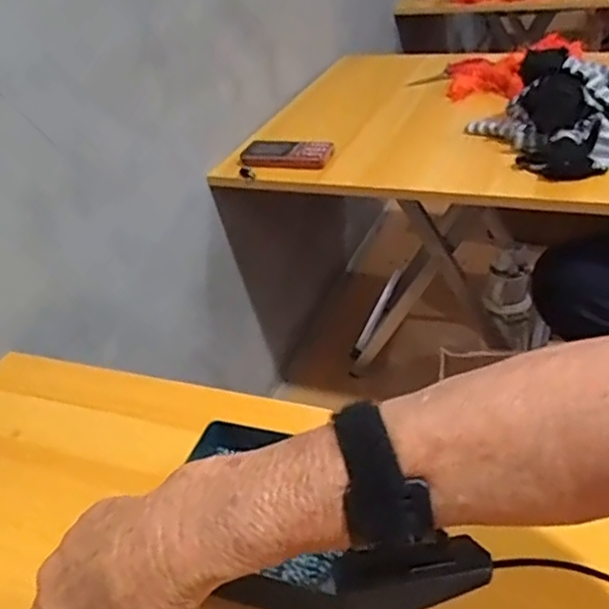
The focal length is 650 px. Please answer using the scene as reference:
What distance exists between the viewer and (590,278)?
32.17 inches

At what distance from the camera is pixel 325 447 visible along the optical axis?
27.9 centimetres

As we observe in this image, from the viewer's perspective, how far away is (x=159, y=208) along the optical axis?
83.0 cm

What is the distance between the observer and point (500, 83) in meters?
1.069

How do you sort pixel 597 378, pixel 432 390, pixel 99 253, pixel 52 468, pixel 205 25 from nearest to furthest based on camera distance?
pixel 597 378 → pixel 432 390 → pixel 52 468 → pixel 99 253 → pixel 205 25

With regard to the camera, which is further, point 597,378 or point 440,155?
point 440,155

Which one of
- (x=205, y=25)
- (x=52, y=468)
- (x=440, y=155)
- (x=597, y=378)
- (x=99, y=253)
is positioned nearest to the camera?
(x=597, y=378)

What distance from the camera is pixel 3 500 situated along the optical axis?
1.557 feet

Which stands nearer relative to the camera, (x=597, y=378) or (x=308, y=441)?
(x=597, y=378)

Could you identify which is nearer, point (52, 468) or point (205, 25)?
point (52, 468)

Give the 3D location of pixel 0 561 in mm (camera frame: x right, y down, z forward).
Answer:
(-202, 171, 431)

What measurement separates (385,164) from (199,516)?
83.6 cm

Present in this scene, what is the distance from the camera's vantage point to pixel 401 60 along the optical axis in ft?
4.153

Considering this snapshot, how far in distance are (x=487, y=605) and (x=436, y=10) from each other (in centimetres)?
165.4

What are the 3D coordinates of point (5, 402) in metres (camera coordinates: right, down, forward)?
(-0.259, 0.085, 0.563)

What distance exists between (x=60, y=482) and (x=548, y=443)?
0.370m

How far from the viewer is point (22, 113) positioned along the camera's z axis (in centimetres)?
60.1

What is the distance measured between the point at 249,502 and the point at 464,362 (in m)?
0.641

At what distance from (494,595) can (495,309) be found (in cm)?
76.7

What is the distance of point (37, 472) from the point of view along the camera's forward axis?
0.494m

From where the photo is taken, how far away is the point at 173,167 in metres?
0.841

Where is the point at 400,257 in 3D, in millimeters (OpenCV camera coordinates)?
(249, -123, 1692)

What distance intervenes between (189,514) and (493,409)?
134mm
